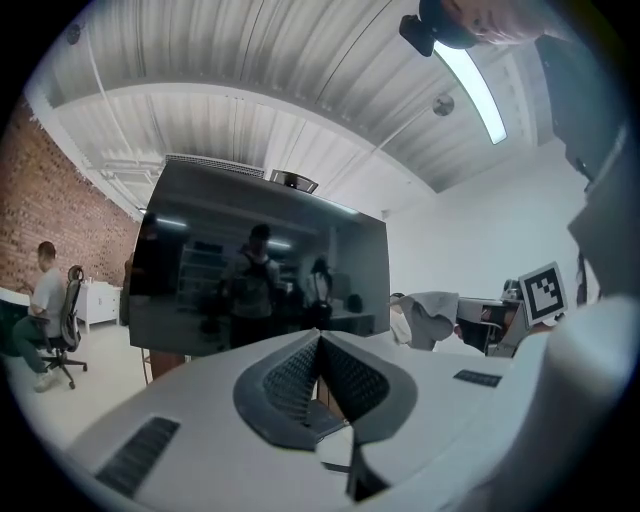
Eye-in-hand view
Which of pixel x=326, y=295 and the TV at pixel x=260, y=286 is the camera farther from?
pixel x=326, y=295
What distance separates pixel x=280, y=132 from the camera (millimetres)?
1577
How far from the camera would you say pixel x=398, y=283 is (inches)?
108.8
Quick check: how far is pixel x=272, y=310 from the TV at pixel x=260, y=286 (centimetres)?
11.9
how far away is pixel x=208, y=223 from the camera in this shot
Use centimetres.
55.1
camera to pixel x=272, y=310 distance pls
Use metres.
0.626
